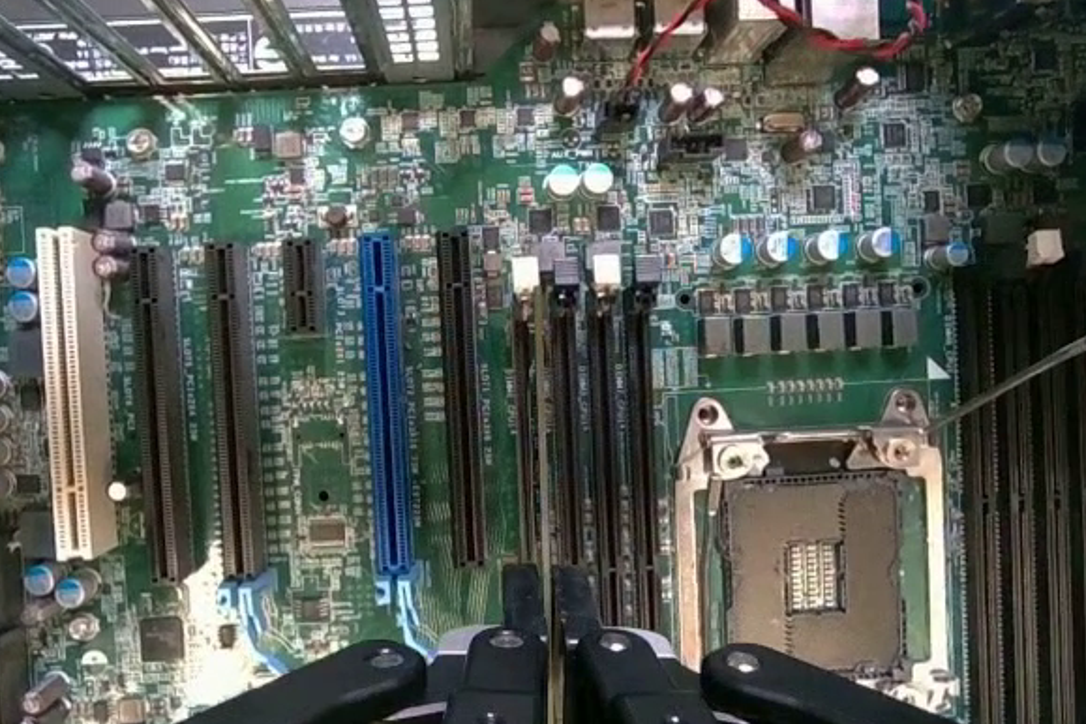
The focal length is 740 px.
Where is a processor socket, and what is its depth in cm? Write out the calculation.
Location: (814, 569)
Edges: (676, 561), (944, 548)
Apparent span = √((944 − 676)² + (561 − 548)²) = 268 px
Actual span ≈ 7.8 cm
Distance = focal length × actual span / apparent span = 740 × 7.8 / 268 = 21.5 cm
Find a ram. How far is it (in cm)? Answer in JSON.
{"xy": [543, 471], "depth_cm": 19.7}
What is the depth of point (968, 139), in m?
0.21
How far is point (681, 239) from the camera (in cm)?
20.7
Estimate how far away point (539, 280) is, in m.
0.20
